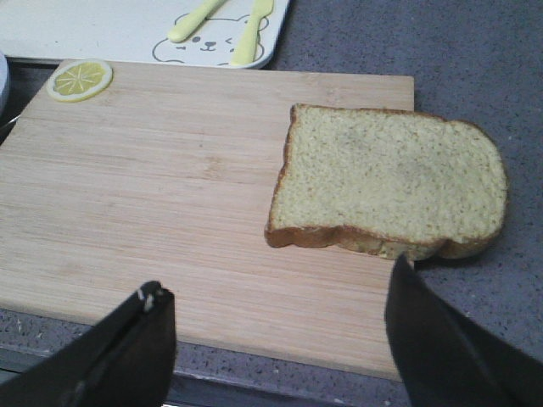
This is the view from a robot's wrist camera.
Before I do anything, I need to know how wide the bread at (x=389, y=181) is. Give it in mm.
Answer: 137mm
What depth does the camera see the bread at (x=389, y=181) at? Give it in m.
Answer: 0.263m
